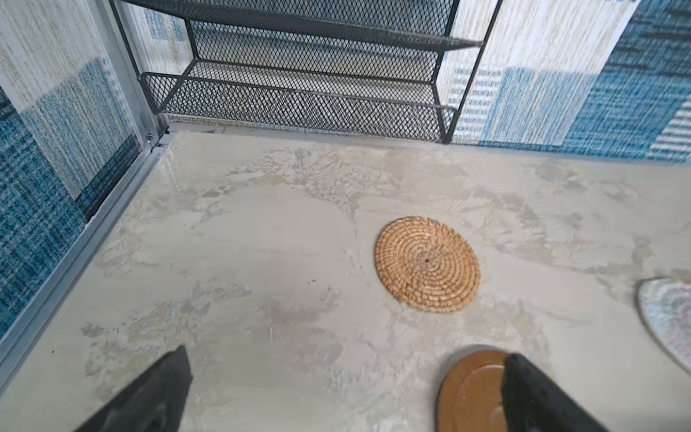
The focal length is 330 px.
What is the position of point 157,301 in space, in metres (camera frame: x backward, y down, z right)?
(-0.298, 0.070, -0.168)

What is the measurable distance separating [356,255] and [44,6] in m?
0.394

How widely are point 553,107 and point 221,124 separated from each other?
19.43 inches

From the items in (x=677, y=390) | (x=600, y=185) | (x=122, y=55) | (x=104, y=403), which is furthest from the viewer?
(x=600, y=185)

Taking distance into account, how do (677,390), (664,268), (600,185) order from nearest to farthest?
(677,390) < (664,268) < (600,185)

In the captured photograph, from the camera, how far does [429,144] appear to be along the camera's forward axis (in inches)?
18.86

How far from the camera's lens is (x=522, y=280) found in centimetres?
33.7

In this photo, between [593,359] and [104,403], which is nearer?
[104,403]

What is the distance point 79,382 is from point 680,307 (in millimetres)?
525

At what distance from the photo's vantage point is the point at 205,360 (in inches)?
10.62

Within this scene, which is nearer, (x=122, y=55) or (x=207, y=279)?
(x=207, y=279)

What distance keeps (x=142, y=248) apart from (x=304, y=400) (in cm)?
21.2

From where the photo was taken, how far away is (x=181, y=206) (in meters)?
0.369

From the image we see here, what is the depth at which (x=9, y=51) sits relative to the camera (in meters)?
0.283

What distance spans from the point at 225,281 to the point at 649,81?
0.599 meters

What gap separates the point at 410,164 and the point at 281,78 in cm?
20.7

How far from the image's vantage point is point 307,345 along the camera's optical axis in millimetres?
282

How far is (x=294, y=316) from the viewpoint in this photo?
29.7cm

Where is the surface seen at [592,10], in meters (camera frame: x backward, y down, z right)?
(-0.382, -0.237, 0.305)

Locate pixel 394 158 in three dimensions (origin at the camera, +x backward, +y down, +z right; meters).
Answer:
(-0.452, -0.077, 0.068)

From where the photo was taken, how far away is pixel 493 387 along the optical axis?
263 millimetres

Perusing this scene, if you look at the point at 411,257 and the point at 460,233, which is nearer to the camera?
the point at 411,257

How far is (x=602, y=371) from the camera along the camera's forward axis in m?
0.286
